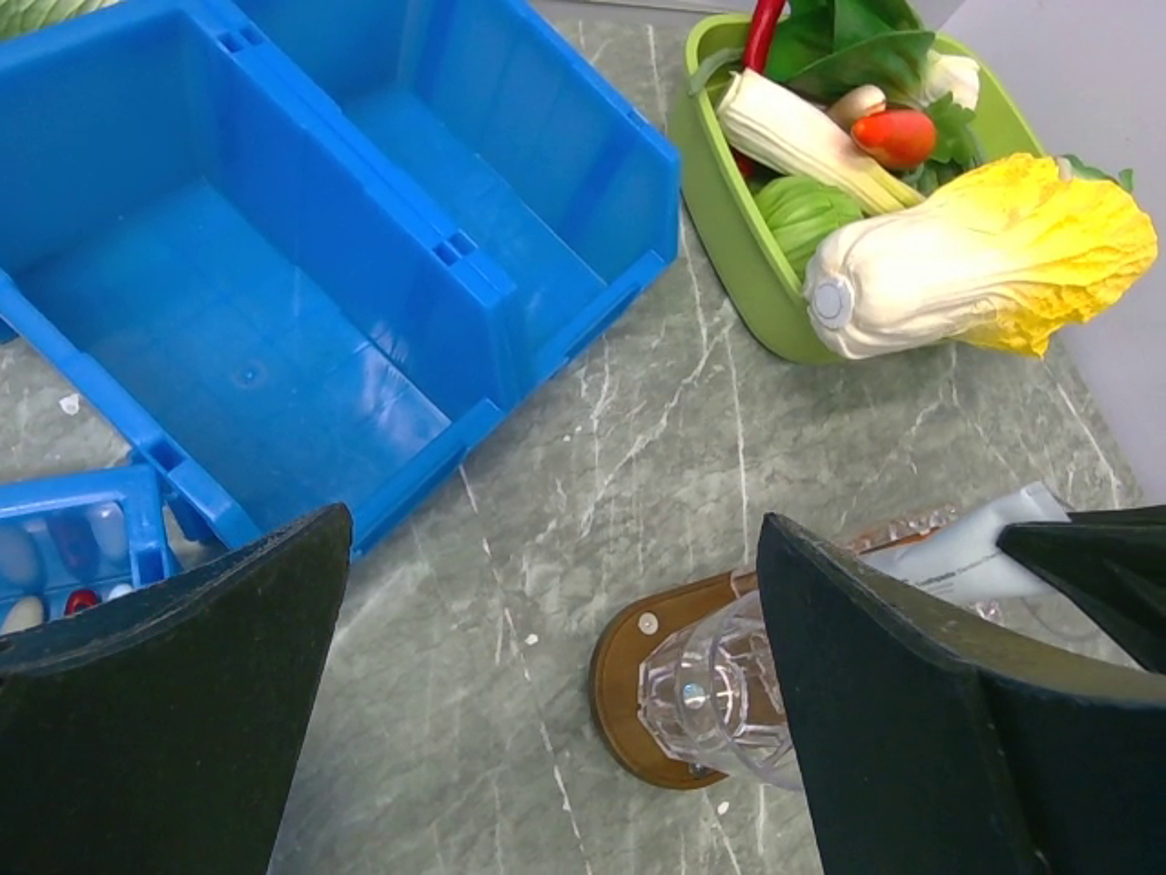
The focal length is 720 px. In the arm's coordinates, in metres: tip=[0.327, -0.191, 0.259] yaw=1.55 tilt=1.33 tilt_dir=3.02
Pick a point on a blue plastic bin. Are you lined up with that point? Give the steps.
Blue plastic bin: at (86, 529)
Spot straight below the gripper: (385, 665)
Offset right in the picture ≈ -0.122 m
Offset up in the picture ≈ 0.028 m
Picture right, in the arm's axes = (cos(yaw), sin(yaw)) = (cos(1.55), sin(1.55)) = (0.021, 1.000)
Picture up, in the arm's axes = (-sin(yaw), cos(yaw)) = (-1.000, 0.021)
Move = offset right × picture right + offset up × picture up = -0.122 × (0.021, 1.000) + 0.028 × (-1.000, 0.021) = (-0.031, -0.121) m
Goal = tip + move = (0.327, -0.191) + (-0.031, -0.121) = (0.296, -0.312) m
Length of the move = √((-0.031)² + (-0.121)²) = 0.125 m
Lined up (within 0.02 m)? 0.125 ≥ 0.02, so no
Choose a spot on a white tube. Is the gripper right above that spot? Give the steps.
White tube: at (957, 566)
Spot straight below the gripper: (385, 665)
Offset right in the picture ≈ 0.216 m
Offset up in the picture ≈ 0.037 m
Picture right, in the arm's axes = (cos(yaw), sin(yaw)) = (cos(1.55), sin(1.55)) = (0.021, 1.000)
Picture up, in the arm's axes = (-sin(yaw), cos(yaw)) = (-1.000, 0.021)
Move = offset right × picture right + offset up × picture up = 0.216 × (0.021, 1.000) + 0.037 × (-1.000, 0.021) = (-0.032, 0.217) m
Goal = tip + move = (0.327, -0.191) + (-0.032, 0.217) = (0.295, 0.026) m
Length of the move = √((-0.032)² + 0.217²) = 0.219 m
Lined up (within 0.02 m)? 0.219 ≥ 0.02, so no
